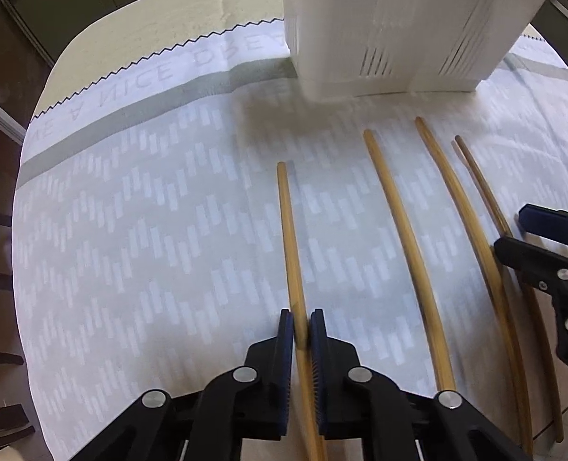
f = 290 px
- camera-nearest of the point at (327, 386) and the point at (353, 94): The point at (327, 386)
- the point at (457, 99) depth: 0.158 m
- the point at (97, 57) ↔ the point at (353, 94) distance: 0.235 m
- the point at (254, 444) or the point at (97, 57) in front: The point at (254, 444)
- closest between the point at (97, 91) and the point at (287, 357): The point at (287, 357)
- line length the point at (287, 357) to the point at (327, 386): 0.019 m
